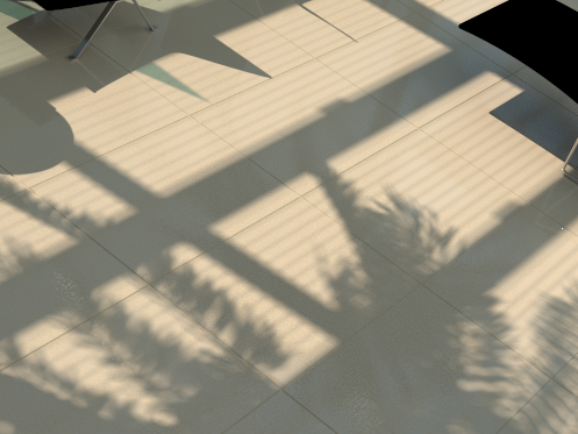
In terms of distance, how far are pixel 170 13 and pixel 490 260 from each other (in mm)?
2570

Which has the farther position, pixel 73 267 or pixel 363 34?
pixel 363 34

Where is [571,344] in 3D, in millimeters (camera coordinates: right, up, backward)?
(1439, -638, -5127)

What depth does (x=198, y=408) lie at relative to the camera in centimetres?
425

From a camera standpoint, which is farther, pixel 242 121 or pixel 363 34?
pixel 363 34

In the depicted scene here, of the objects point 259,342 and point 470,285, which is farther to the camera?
point 470,285

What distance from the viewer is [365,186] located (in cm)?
576

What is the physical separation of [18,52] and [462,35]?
3.03 meters

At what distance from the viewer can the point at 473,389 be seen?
4.72 m

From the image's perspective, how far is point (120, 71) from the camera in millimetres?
6053

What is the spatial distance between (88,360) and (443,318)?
1.79 metres

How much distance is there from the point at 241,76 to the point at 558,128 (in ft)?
6.75

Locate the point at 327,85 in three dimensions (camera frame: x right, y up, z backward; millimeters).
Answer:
(235, 766, -6458)

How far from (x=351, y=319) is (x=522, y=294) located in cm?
103

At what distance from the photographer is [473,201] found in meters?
5.89

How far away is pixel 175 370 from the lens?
173 inches

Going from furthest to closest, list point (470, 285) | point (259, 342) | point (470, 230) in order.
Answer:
point (470, 230)
point (470, 285)
point (259, 342)

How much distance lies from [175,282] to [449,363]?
4.46 ft

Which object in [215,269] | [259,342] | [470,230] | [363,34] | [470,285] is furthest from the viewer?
[363,34]

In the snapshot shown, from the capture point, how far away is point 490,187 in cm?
603

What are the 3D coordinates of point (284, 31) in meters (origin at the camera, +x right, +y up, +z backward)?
(-0.03, 1.13, -6.82)

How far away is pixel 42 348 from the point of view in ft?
14.2

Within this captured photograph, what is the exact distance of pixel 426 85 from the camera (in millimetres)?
6733
